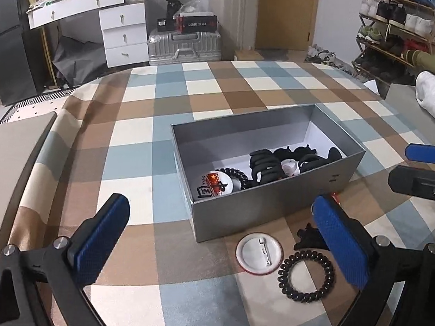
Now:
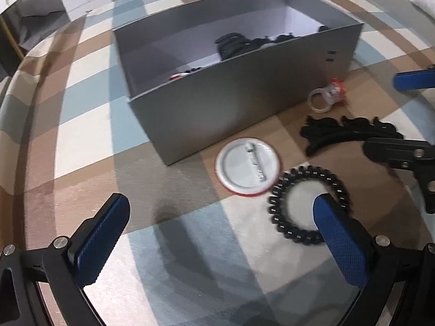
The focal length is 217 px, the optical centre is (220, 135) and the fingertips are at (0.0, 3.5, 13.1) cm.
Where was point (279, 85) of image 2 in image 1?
[290, 199]
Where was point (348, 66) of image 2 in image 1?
[349, 178]
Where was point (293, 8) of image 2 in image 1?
[314, 124]
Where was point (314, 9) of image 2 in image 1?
[329, 130]
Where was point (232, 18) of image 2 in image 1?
[263, 129]
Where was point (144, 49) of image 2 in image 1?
[192, 144]
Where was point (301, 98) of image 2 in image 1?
[306, 205]
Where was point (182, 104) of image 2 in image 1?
[225, 210]
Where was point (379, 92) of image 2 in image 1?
[369, 201]
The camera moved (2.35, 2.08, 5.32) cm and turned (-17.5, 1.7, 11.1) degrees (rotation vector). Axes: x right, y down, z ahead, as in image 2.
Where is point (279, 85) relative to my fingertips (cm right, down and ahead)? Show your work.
Same point in image 1: (290, 199)
Lens distortion: too large to triangulate
Depth ≈ 13.7 cm
Right of the camera ≈ 3.8 cm
Down from the camera ≈ -3.3 cm
From the fingertips = (right, down, depth) − fingertips = (3.8, -3.3, 13.7) − (0.0, 3.5, 13.1) = (3.8, -6.8, 0.6) cm
Is that point where the fingertips would close? no
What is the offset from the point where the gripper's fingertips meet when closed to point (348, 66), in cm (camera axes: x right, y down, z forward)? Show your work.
Same point in image 1: (349, 178)
Lens distortion: too large to triangulate
Depth ≈ 16.3 cm
Right of the camera ≈ 11.4 cm
Down from the camera ≈ -6.2 cm
From the fingertips = (right, down, depth) − fingertips = (11.4, -6.2, 16.3) − (0.0, 3.5, 13.1) = (11.4, -9.7, 3.2) cm
Is that point where the fingertips would close? no
